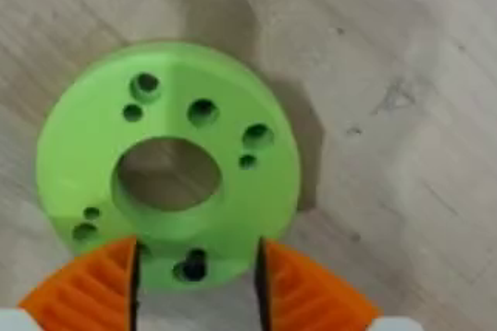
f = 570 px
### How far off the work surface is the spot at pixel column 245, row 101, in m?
0.020 m

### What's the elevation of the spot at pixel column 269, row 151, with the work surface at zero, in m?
0.021 m

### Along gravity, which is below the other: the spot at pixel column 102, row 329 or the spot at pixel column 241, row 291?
the spot at pixel column 241, row 291

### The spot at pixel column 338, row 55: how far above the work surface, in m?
0.000 m

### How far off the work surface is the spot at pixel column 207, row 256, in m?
0.018 m

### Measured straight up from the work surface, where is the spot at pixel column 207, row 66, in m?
0.019 m

